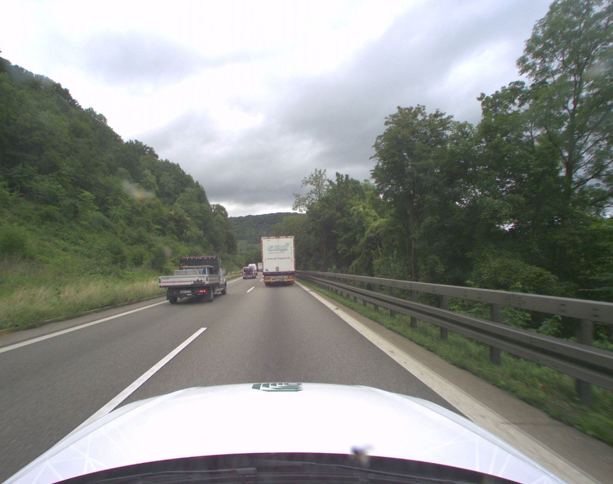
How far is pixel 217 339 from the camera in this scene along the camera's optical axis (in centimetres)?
639

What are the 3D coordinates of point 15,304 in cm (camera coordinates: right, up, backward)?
(-931, -194, -867)

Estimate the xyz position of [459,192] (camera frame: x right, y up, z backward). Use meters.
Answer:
(7.22, 2.27, -15.81)

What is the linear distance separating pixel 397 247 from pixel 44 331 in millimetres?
20585

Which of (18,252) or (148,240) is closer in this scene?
(18,252)

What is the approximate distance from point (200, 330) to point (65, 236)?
184 feet

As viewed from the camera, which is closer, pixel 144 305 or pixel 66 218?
pixel 144 305

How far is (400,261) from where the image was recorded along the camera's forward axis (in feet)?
63.8

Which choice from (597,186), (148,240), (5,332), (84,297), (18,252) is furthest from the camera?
(148,240)

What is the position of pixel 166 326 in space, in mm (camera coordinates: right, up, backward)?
(-3827, -2267, -7773)

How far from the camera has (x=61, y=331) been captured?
7.18m

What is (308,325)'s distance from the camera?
800cm

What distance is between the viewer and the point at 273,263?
22.9 meters

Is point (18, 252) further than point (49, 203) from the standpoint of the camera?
No

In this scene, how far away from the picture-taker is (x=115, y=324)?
26.8ft

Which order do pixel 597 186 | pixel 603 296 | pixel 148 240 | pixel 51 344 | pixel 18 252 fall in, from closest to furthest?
pixel 51 344 < pixel 603 296 < pixel 597 186 < pixel 18 252 < pixel 148 240

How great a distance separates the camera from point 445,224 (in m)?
17.5

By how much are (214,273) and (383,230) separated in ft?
44.2

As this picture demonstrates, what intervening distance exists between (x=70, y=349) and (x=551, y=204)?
1717 cm

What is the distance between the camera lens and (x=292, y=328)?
7496 mm

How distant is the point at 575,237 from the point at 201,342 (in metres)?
17.5

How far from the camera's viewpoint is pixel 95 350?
5.43m

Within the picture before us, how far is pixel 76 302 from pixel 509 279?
1642cm
